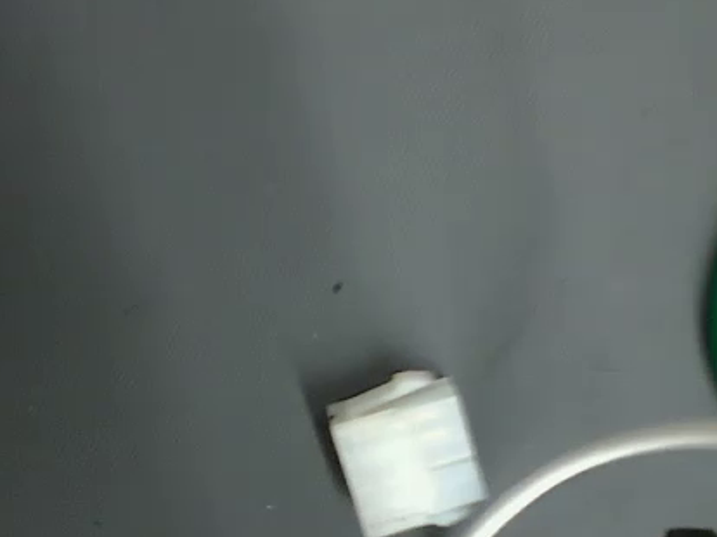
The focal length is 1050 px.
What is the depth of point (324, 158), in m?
0.184
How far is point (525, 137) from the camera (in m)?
0.187
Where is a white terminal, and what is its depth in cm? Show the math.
Position in the image: (404, 456)
Edges: (382, 379), (424, 527)
Span in the image = sqrt((424 - 382)^2 + (527 - 379)^2) = 154 px
Actual span: about 2.9 cm
Distance = focal length * actual span / span in the image = 1050 * 2.9 / 154 = 19.8 cm
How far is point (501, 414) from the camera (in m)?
0.202
